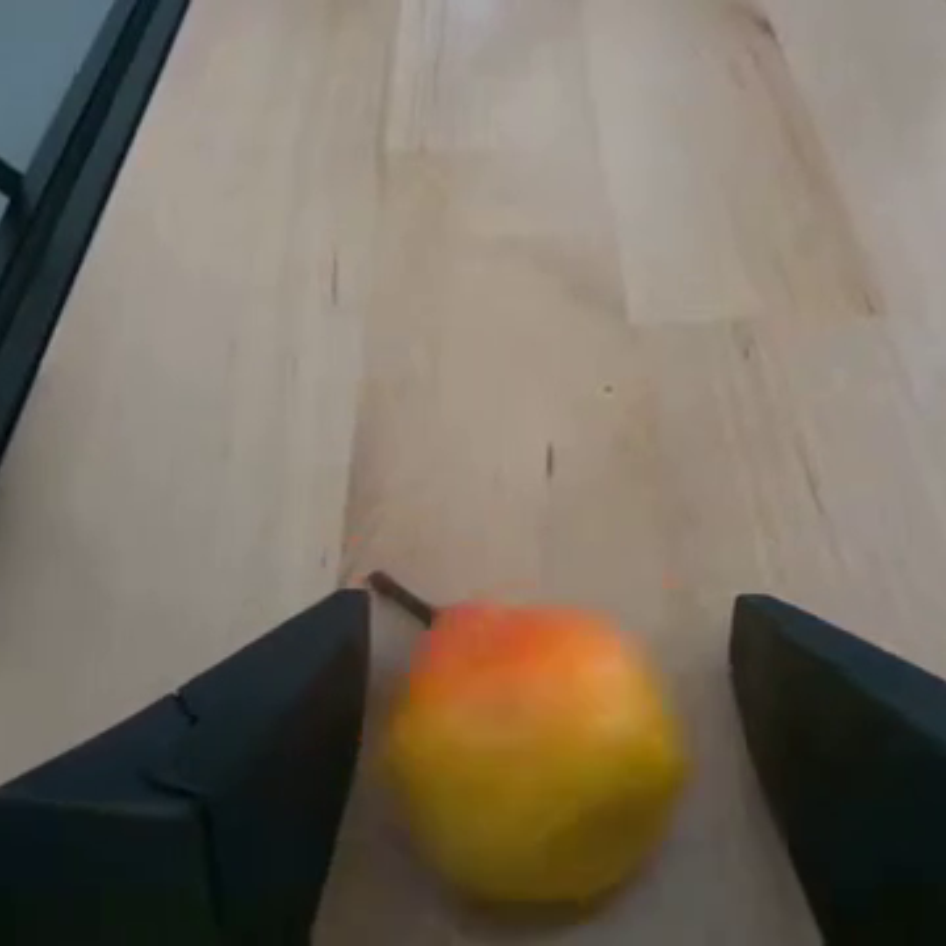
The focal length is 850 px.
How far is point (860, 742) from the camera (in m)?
0.076
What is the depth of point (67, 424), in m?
0.140
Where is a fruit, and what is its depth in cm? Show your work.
Pixel: (537, 765)
Endpoints: (387, 754), (681, 754)
Size in the image = 681 − 387 = 294 px
Real size ≈ 3.2 cm
Distance = focal length × real size / size in the image = 850 × 3.2 / 294 = 9.3 cm
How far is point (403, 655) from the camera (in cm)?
11.4
